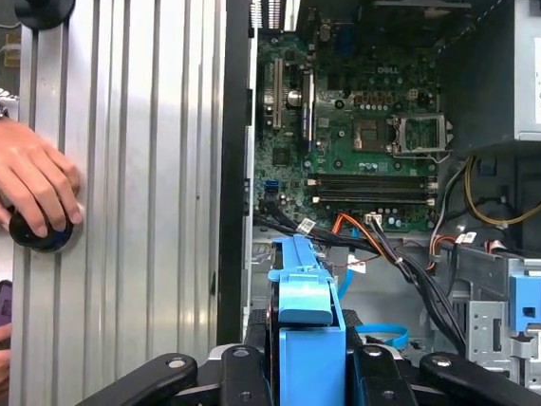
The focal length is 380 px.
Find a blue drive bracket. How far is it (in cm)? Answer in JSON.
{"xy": [310, 318], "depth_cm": 12.1}
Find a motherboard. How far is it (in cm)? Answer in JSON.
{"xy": [350, 140], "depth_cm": 47.1}
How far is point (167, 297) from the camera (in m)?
0.481
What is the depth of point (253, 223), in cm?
43.1
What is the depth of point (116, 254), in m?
0.481
